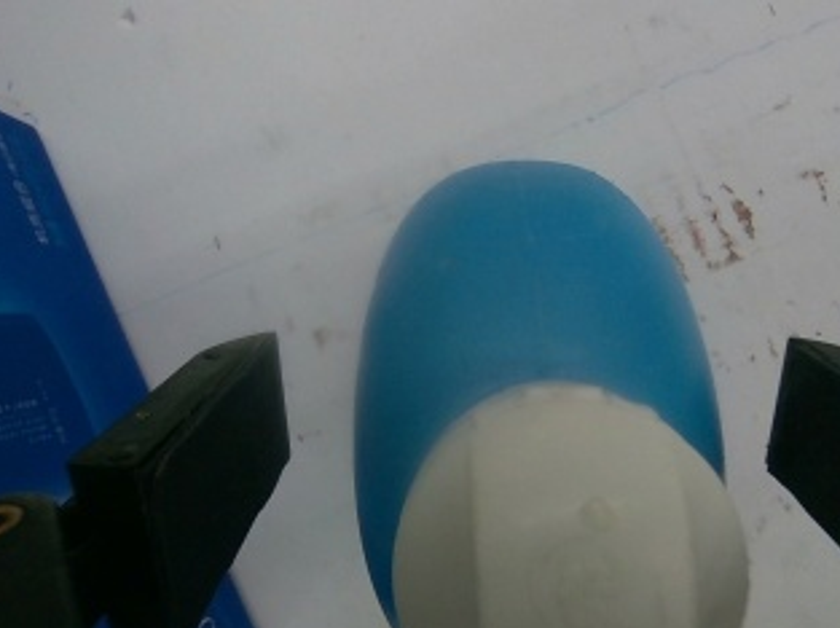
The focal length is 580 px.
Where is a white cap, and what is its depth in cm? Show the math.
Pixel: (572, 538)
Edge pixels: (403, 513), (733, 513)
Apparent size = 733 - 403 = 330 px
Real size ≈ 2.7 cm
Distance from the camera = focal length * real size / apparent size = 580 * 2.7 / 330 = 4.7 cm
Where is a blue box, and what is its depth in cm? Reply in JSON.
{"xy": [17, 369], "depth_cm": 17.9}
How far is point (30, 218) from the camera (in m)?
0.215
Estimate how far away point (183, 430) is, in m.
0.068
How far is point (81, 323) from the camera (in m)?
0.217
